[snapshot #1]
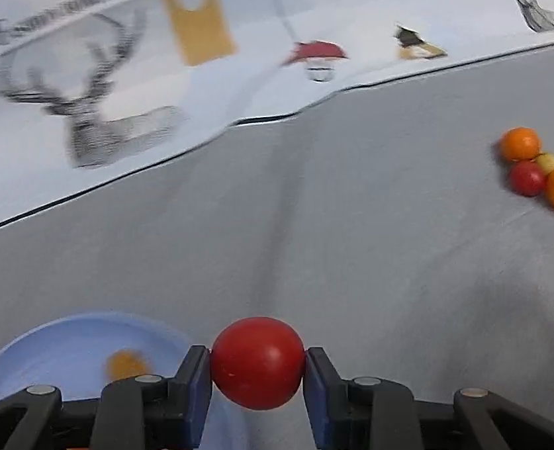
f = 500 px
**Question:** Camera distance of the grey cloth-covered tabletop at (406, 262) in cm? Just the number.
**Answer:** 35.7

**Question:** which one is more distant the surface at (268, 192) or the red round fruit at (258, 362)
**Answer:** surface at (268, 192)

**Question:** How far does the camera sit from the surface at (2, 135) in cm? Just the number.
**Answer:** 48.1

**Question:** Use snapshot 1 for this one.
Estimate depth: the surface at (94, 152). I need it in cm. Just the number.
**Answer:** 46.0

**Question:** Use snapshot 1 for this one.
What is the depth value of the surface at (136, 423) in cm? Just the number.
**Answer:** 8.2

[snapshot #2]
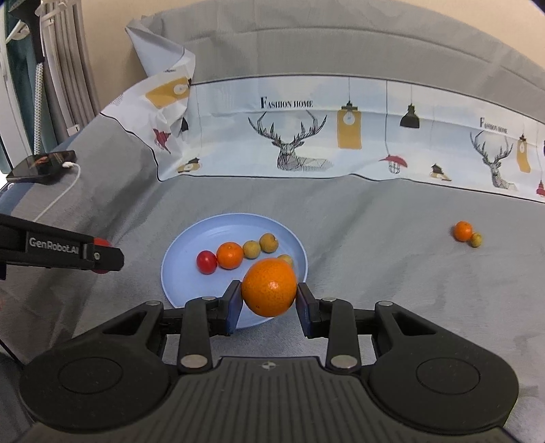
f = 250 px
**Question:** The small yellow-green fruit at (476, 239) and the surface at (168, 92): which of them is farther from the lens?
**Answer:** surface at (168, 92)

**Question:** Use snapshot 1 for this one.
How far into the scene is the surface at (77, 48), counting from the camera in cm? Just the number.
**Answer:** 48.6

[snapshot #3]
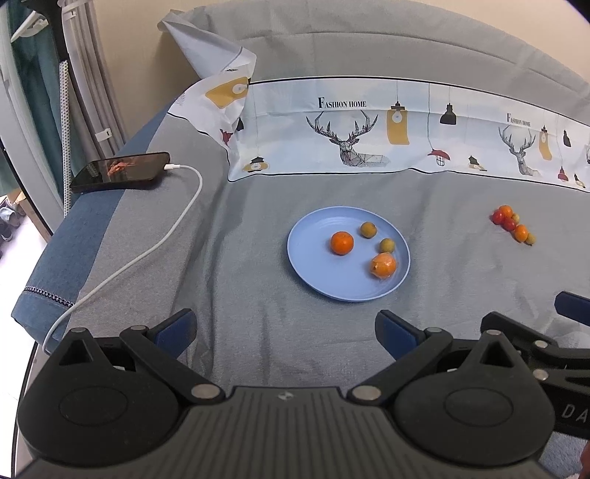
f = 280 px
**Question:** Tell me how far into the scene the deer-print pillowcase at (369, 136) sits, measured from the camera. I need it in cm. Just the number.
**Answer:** 68.1

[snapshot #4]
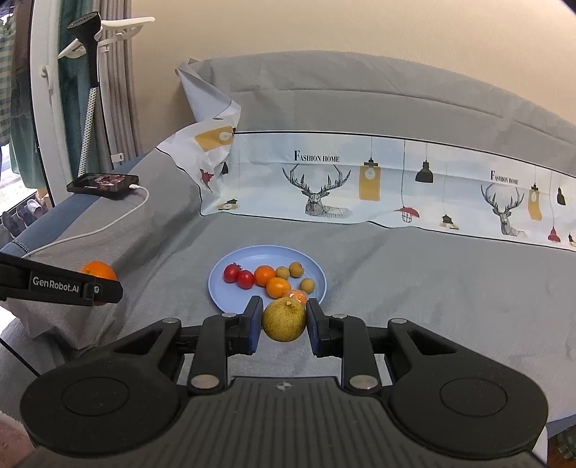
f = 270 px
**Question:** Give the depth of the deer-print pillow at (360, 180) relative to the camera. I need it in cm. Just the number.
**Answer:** 74.0

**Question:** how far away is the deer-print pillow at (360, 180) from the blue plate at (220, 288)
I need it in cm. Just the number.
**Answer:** 50.4

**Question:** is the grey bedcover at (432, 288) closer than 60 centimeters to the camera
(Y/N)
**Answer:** Y.

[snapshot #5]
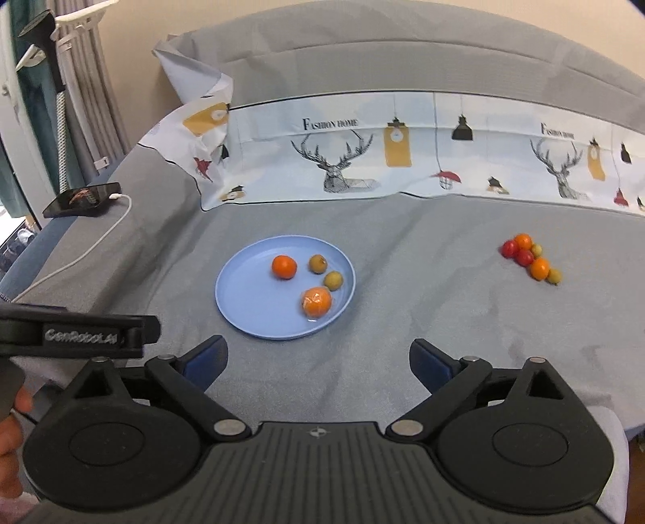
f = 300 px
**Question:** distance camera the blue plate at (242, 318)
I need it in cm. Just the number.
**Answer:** 40.0

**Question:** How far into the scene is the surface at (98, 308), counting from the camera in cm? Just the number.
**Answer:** 31.0

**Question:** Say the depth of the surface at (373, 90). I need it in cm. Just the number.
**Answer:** 60.1

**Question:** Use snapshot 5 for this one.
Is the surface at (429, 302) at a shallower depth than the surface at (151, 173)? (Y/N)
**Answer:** Y.

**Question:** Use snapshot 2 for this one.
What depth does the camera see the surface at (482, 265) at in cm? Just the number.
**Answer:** 32.8

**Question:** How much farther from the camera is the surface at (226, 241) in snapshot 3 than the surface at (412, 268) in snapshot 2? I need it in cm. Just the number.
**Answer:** 12.5

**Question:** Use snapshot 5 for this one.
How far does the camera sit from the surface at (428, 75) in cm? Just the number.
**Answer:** 56.0

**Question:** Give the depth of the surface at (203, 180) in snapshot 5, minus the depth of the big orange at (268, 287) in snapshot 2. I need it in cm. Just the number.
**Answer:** 49.0

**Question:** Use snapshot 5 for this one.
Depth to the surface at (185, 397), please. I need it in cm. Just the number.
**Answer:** 6.7

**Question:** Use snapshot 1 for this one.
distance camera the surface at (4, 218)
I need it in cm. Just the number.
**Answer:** 41.2

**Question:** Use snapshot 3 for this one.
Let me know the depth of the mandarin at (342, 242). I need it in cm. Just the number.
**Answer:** 42.9

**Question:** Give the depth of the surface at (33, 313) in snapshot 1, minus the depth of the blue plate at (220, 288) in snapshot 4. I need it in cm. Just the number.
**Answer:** -11.0

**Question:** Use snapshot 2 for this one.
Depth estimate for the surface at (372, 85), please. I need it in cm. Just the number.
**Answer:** 51.7

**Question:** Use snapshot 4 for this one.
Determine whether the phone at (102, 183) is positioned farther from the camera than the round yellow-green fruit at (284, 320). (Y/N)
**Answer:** Y.

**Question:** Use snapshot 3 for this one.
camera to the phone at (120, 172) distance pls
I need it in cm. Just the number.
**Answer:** 33.5

